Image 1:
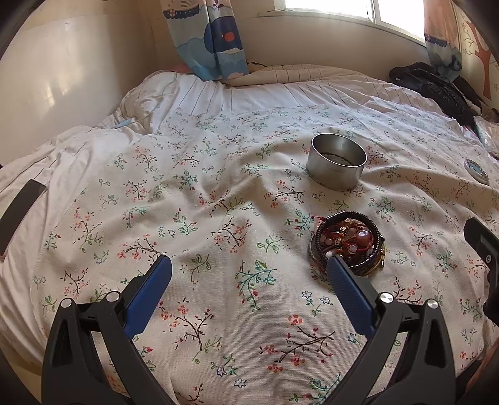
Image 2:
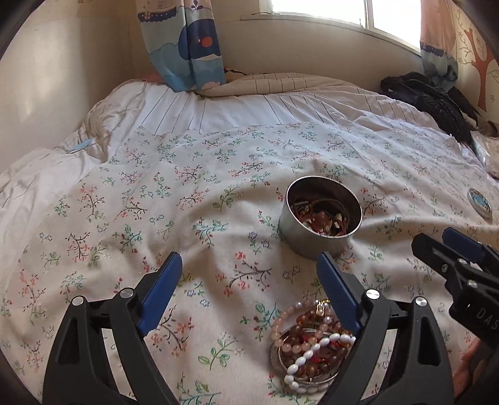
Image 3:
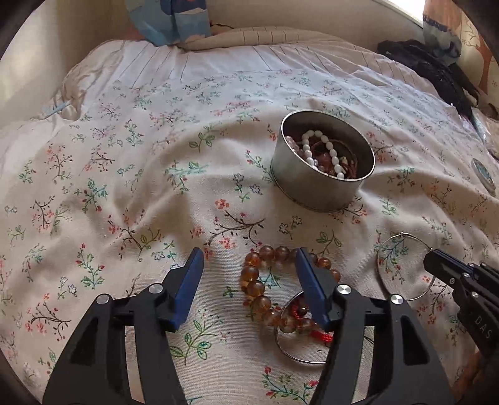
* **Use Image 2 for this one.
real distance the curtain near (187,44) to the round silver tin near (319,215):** 34 inches
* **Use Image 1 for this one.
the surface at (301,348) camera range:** 5 inches
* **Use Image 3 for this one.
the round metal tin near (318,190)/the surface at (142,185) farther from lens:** The surface at (142,185)
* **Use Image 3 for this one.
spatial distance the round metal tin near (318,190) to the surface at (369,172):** 2 inches
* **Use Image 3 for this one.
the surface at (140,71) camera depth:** 16 inches
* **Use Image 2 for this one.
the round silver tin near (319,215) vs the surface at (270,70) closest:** The round silver tin near (319,215)
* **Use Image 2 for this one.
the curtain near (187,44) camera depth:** 23 inches
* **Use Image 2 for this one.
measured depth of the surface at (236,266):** 8 inches
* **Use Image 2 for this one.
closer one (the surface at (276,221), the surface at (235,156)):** The surface at (276,221)
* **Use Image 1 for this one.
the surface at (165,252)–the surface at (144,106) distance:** 23 inches
